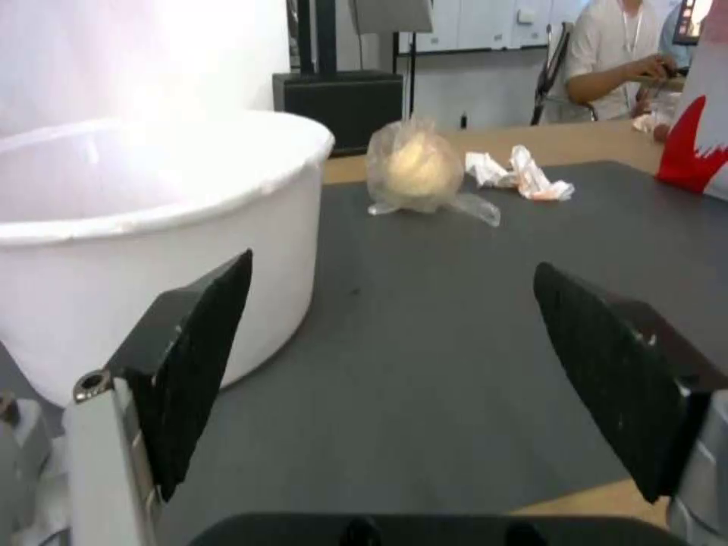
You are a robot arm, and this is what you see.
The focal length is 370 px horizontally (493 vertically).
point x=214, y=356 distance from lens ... 0.102 m
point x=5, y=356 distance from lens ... 0.228 m
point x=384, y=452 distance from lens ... 0.182 m
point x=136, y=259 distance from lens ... 0.147 m
